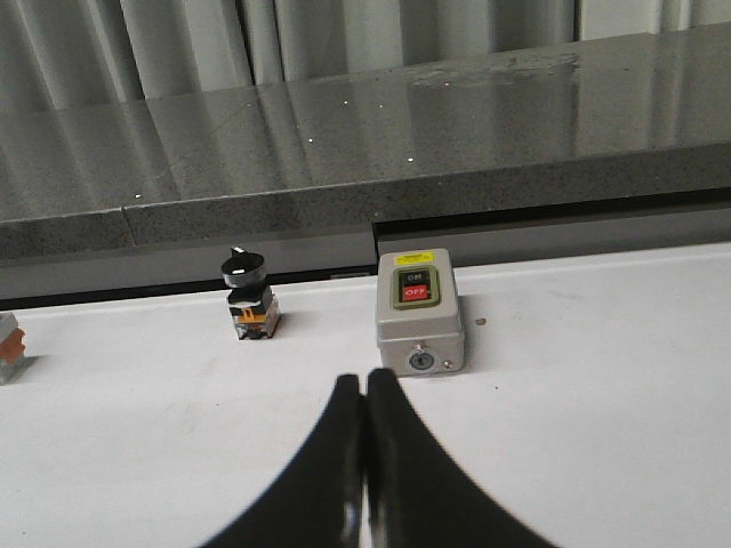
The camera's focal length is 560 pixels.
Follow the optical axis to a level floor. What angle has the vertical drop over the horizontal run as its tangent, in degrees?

29 degrees

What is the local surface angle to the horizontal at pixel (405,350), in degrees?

90 degrees

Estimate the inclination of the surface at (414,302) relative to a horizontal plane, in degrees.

9 degrees

